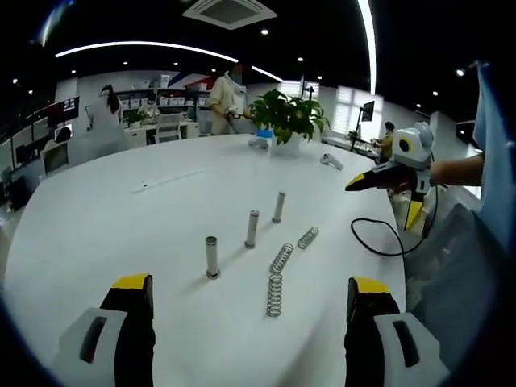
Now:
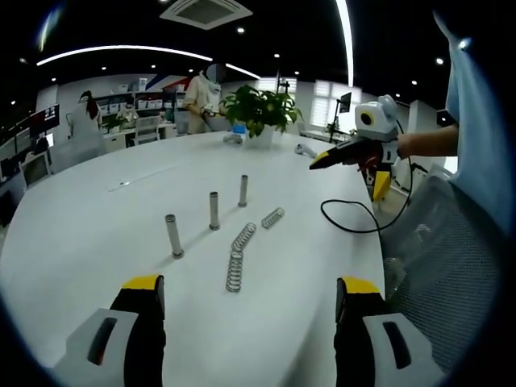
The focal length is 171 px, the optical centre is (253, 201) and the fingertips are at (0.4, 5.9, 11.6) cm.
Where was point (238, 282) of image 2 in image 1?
[278, 307]
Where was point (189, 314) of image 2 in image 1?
[228, 339]
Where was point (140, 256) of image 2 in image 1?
[171, 273]
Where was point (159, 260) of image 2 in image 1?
[192, 279]
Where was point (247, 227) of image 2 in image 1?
[285, 248]
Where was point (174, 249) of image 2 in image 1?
[209, 268]
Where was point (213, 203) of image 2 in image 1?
[252, 222]
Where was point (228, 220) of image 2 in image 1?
[264, 238]
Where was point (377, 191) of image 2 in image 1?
[410, 222]
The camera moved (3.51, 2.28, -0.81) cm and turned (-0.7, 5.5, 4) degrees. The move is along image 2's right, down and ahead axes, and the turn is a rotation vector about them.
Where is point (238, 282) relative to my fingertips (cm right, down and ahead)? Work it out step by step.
Match in image 1: (278, 307)
Lens distortion: too large to triangulate
Estimated depth ≈ 16.9 cm
Right of the camera ≈ -1.6 cm
Down from the camera ≈ 8.8 cm
Offset = (right, down, depth) − fingertips = (-1.6, 8.8, 16.9) − (0.4, 5.9, 11.6) = (-2.0, 2.9, 5.3) cm
Between the fingers? no
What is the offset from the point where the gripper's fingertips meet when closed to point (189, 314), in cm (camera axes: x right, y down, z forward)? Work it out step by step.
Match in image 1: (228, 339)
Lens distortion: too large to triangulate
Estimated depth ≈ 12.8 cm
Right of the camera ≈ -6.1 cm
Down from the camera ≈ 10.7 cm
Offset = (right, down, depth) − fingertips = (-6.1, 10.7, 12.8) − (0.4, 5.9, 11.6) = (-6.5, 4.8, 1.2) cm
Between the fingers? no
